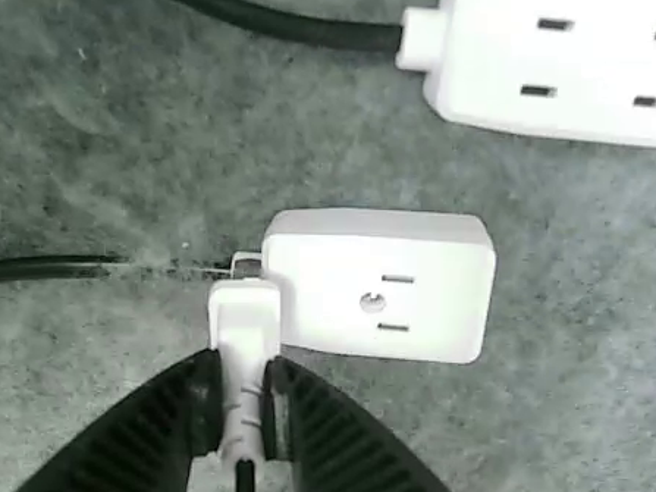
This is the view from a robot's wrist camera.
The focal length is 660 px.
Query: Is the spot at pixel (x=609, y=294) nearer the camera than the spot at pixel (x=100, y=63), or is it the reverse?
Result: The spot at pixel (x=100, y=63).
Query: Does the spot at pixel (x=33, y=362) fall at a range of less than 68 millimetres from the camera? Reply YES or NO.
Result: NO.
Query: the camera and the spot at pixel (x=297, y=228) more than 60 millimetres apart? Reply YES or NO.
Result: YES.
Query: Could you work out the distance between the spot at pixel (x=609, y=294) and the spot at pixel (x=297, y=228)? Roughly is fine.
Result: 84 millimetres.
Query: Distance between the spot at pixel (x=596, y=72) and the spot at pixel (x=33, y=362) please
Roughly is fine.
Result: 145 millimetres.
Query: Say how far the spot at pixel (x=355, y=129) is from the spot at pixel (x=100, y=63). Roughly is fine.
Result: 56 millimetres.
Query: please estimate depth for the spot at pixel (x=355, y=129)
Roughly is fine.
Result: 149 millimetres.
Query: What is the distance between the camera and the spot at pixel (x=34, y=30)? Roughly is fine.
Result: 135 millimetres.
